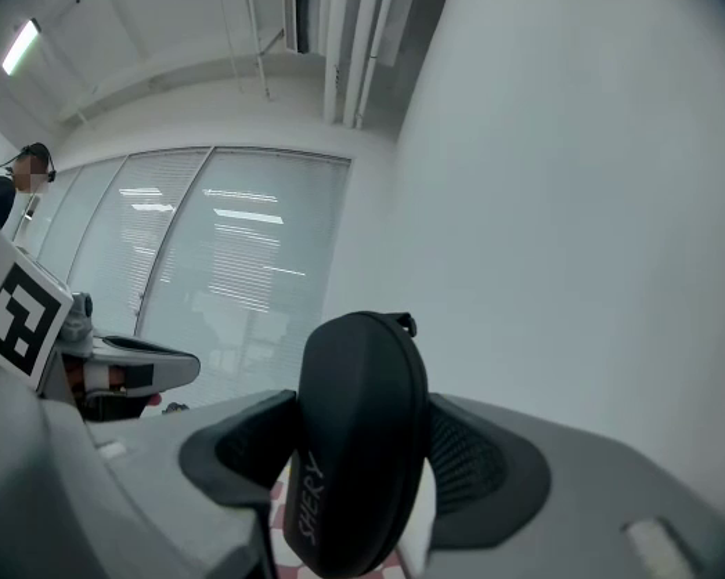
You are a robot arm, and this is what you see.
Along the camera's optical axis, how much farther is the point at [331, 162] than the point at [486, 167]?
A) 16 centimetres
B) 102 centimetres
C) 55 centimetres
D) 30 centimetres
B
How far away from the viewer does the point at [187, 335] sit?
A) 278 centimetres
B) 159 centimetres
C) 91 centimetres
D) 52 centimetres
C
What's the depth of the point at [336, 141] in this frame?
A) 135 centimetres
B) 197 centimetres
A
